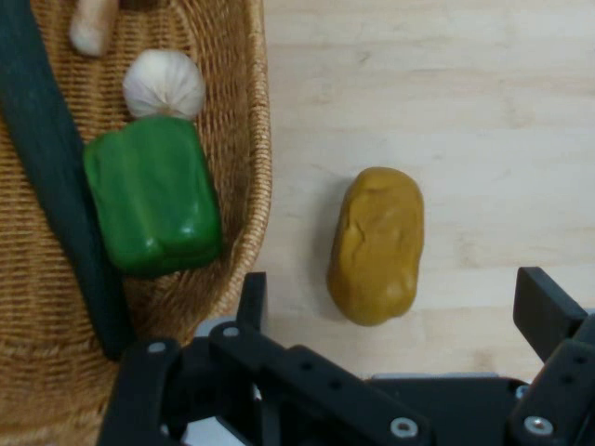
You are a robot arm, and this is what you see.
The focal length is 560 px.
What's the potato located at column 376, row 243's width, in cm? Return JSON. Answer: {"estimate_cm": 5}
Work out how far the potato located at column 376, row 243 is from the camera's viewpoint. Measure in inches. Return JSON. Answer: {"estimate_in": 12}
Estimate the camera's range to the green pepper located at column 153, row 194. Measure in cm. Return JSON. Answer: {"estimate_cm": 29}
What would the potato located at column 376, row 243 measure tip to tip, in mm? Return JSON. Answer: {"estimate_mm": 92}
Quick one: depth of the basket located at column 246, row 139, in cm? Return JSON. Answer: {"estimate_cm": 33}
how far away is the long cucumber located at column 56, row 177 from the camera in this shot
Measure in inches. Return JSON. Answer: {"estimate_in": 12}
